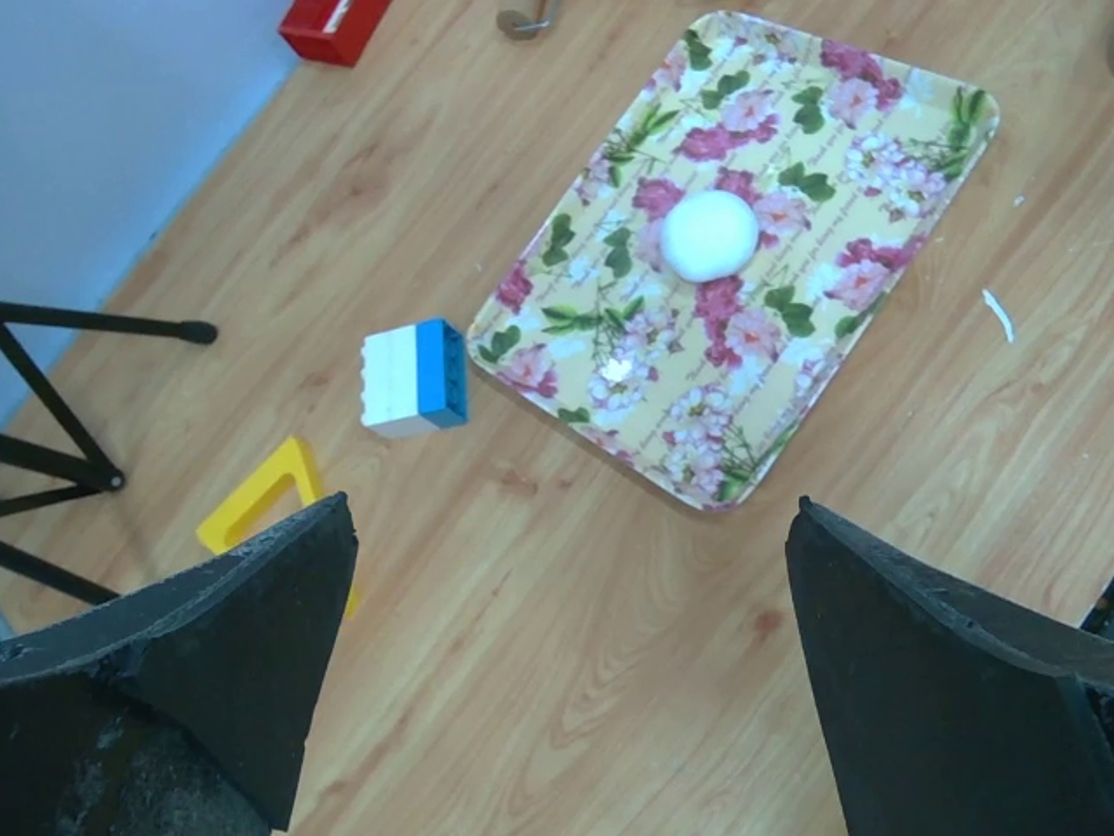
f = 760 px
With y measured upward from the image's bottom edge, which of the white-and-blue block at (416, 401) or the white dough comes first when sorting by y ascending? the white-and-blue block
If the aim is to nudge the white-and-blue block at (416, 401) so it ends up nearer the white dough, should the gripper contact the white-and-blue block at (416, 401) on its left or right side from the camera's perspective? left
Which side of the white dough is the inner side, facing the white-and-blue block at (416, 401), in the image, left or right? left
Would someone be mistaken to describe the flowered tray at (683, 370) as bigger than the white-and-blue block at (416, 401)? no
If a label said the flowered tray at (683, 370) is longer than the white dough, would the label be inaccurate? no
